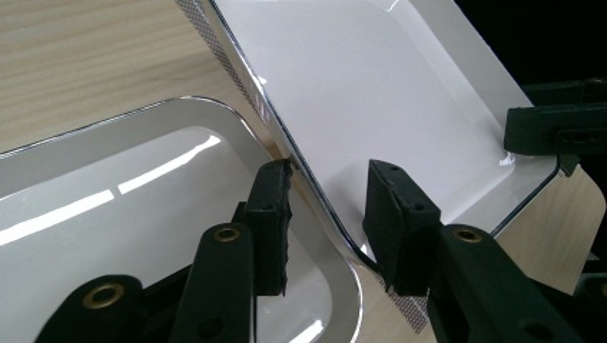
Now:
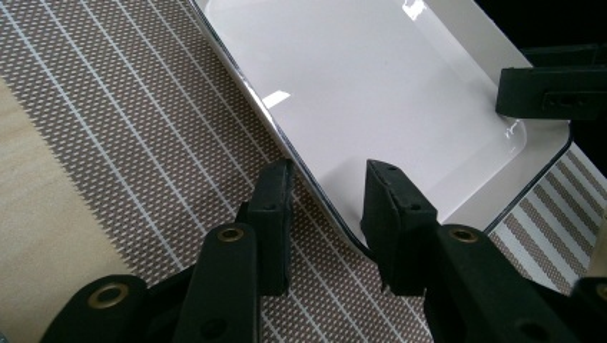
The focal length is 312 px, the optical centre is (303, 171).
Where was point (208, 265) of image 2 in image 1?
on the gripper
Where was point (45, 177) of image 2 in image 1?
[230, 89]
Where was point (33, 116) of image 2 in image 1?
[222, 63]
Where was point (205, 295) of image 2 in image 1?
on the gripper
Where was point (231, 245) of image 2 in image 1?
on the gripper
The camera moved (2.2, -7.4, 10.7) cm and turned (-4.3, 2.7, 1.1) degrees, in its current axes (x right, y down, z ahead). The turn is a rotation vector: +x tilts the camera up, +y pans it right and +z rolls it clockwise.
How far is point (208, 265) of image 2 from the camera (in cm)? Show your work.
Same point in image 1: it moves with the camera, so can't triangulate
Estimated depth ≈ 5.9 cm
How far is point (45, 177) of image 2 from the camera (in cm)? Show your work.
Same point in image 1: (230, 89)
Lens distortion: small
Without the rotation = (230, 89) rotated by (4.3, -2.7, -1.1) degrees = (211, 64)
Shift in x = 211 − 45 = 166 px
Pixels from centre = 211 − 303 = -92 px
Depth = (focal length × move right − pixels from centre × move ahead) / shift = (312 × 2.2 − (-92) × 10.7) / 166 = (686.4 − (-984.4)) / 166 = 1670.8 / 166 = 10.1 cm
